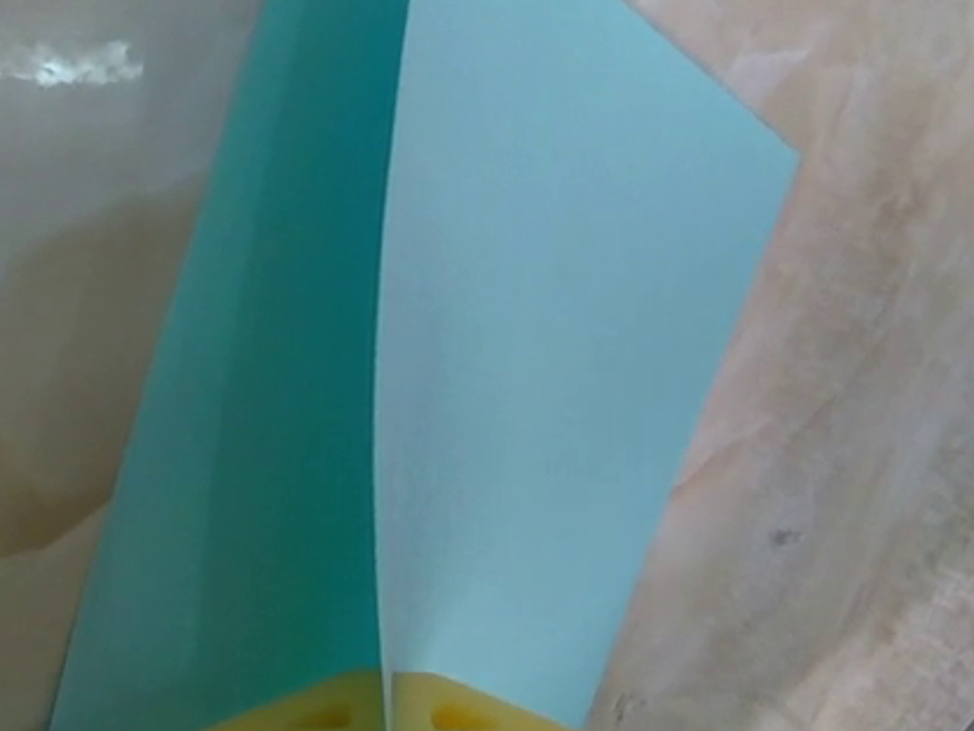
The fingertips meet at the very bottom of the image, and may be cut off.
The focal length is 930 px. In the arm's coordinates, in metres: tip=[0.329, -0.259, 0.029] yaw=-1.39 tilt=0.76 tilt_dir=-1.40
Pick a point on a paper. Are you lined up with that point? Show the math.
Paper: at (584, 202)
Where the gripper would land, going straight down: (314, 653)
Gap right in the picture ≈ 0.040 m
Gap up in the picture ≈ 0.043 m
Picture right, in the arm's axes = (cos(yaw), sin(yaw)) = (cos(-1.39), sin(-1.39)) = (0.180, -0.984)
Picture up, in the arm's axes = (-sin(yaw), cos(yaw)) = (0.984, 0.180)
Move = gap right × picture right + gap up × picture up = 0.040 × (0.180, -0.984) + 0.043 × (0.984, 0.180) = (0.050, -0.032) m
New position = tip + move = (0.329, -0.259) + (0.050, -0.032) = (0.379, -0.291) m
Distance to move = √(0.050² + (-0.032)²) = 0.059 m
Lined up (within 0.02 m)? 0.059 ≥ 0.02, so no
